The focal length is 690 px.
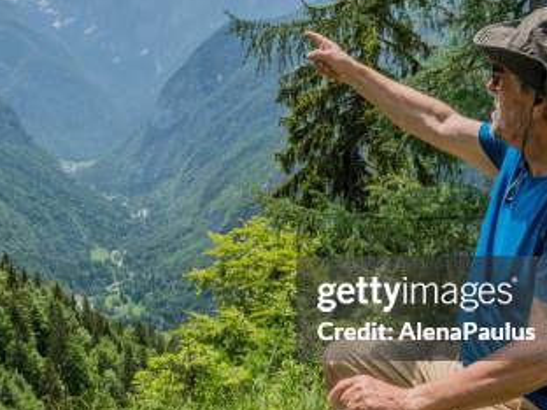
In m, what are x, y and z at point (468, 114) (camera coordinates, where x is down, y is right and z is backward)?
(-1.03, 2.19, -8.06)

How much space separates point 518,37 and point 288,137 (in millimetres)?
10180

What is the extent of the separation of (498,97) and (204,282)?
9.47 metres

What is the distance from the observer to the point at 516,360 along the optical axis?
216 cm

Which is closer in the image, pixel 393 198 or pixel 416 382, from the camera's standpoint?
pixel 416 382

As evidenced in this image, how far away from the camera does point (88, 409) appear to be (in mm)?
4612

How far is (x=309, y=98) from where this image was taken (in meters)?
11.4

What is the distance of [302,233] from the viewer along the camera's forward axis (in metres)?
8.48

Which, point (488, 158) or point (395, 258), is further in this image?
point (395, 258)

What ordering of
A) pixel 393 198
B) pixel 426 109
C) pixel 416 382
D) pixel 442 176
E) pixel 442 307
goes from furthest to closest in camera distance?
pixel 442 176 → pixel 393 198 → pixel 442 307 → pixel 426 109 → pixel 416 382

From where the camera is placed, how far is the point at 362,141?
38.0 ft

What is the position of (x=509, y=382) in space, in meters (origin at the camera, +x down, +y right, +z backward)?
(0.53, 0.70, -2.17)

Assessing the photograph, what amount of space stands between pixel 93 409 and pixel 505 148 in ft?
10.2

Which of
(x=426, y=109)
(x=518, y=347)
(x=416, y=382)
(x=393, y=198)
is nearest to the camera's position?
(x=518, y=347)

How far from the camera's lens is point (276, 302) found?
30.8 feet

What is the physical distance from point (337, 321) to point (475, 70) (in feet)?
13.5

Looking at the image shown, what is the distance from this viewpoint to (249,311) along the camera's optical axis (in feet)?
33.2

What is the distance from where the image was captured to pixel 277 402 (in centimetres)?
492

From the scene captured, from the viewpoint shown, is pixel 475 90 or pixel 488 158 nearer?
pixel 488 158

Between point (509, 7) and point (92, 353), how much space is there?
7100 centimetres

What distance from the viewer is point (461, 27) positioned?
343 inches

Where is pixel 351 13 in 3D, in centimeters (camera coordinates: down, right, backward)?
(-235, 94, -854)

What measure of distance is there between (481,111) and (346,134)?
4047 millimetres
